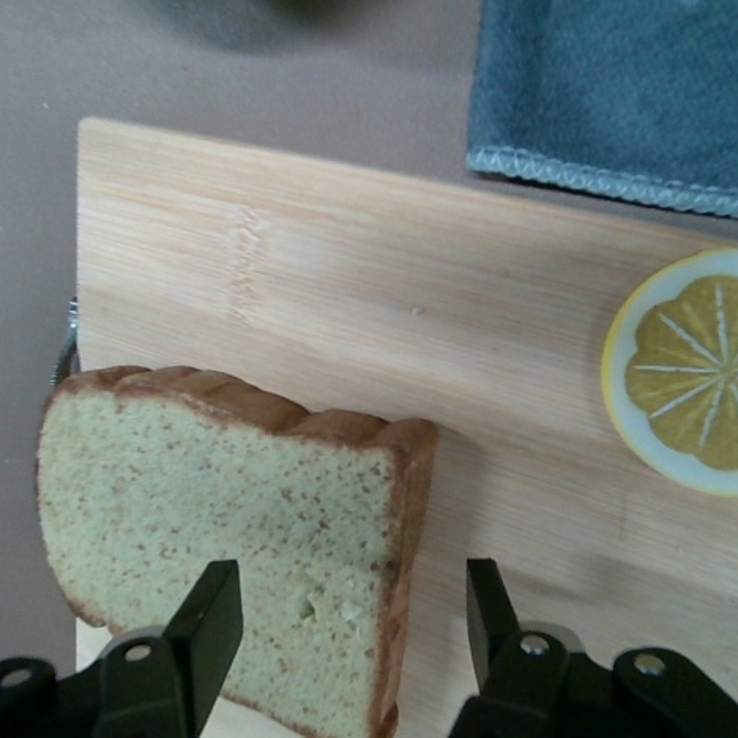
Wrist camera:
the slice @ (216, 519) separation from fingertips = 0.056 meters
